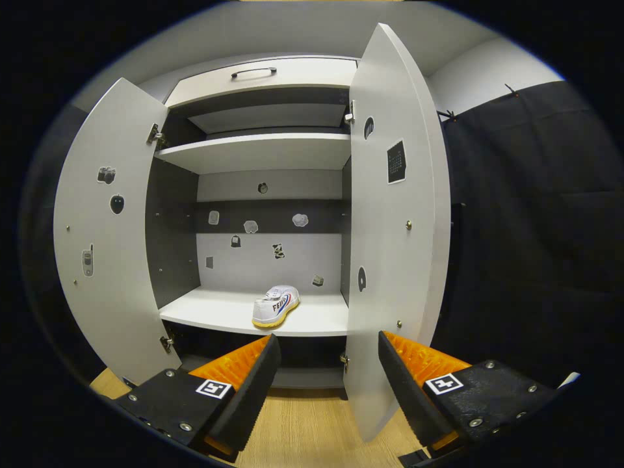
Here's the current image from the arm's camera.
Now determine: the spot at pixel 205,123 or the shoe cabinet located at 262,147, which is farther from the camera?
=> the spot at pixel 205,123
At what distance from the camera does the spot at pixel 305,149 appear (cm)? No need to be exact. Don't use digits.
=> forty-nine centimetres
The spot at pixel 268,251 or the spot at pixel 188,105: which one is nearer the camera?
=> the spot at pixel 188,105
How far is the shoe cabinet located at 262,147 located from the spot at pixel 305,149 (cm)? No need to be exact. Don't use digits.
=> eleven centimetres
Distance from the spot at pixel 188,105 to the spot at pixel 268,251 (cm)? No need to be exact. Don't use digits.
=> sixty-one centimetres
